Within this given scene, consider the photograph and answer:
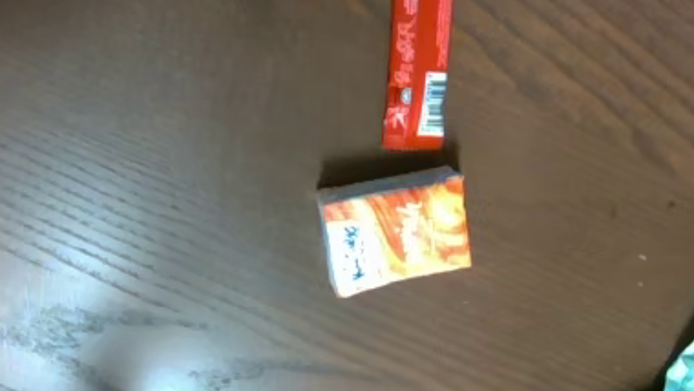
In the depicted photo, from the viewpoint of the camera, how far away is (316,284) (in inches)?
12.92

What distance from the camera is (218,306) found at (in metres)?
0.32

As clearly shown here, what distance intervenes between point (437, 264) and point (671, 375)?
0.20m

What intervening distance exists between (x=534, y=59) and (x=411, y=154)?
8.3 cm

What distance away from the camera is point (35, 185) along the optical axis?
28.5 cm

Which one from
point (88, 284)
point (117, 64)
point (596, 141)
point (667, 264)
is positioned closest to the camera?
point (117, 64)

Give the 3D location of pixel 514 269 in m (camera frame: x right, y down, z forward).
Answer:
(0.098, 0.044, 0.353)

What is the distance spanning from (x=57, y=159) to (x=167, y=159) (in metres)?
0.05

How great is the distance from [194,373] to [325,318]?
0.08 meters

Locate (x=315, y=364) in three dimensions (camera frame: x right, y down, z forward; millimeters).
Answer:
(-19, 98, 339)

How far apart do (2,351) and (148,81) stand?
0.532ft

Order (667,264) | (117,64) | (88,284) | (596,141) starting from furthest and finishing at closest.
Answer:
(667,264), (596,141), (88,284), (117,64)

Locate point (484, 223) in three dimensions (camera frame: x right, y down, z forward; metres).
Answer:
(0.078, 0.017, 0.342)

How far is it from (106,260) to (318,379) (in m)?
0.14

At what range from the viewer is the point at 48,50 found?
27.3cm

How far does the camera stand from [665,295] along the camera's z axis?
1.249ft

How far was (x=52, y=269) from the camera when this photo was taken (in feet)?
0.97

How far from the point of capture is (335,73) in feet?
1.00

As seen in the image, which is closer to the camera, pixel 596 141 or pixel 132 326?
pixel 132 326

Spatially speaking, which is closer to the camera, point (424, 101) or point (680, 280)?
point (424, 101)

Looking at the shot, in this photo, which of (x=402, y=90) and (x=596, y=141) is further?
(x=596, y=141)

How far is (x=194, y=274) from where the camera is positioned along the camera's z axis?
1.024 ft

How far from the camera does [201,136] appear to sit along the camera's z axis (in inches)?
11.67
